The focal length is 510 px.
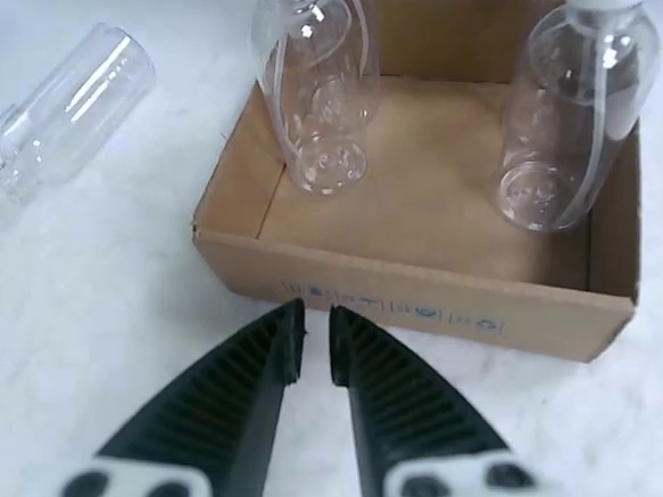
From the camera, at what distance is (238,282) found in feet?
0.727

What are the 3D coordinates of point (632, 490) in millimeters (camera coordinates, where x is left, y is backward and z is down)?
(-105, -178, 85)

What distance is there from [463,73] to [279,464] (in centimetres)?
19.8

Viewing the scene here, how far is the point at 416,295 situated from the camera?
0.179 m

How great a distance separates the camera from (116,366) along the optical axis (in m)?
0.231

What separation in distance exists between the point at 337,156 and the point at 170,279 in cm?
10.1

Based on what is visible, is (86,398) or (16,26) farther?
(16,26)

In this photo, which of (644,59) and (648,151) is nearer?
(644,59)

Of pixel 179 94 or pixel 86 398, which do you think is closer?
pixel 86 398

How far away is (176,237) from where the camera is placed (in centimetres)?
25.9

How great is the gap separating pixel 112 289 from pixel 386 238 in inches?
5.29

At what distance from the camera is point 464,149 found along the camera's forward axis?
25.0 cm

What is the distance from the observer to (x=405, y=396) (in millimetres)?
98

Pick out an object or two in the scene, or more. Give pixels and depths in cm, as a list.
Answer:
- box [419, 301]: 18.4 cm

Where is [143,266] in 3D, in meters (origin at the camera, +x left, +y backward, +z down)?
(0.092, -0.254, 0.009)

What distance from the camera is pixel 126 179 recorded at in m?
0.283

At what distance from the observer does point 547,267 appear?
0.216 meters

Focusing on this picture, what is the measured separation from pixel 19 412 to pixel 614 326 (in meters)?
0.240
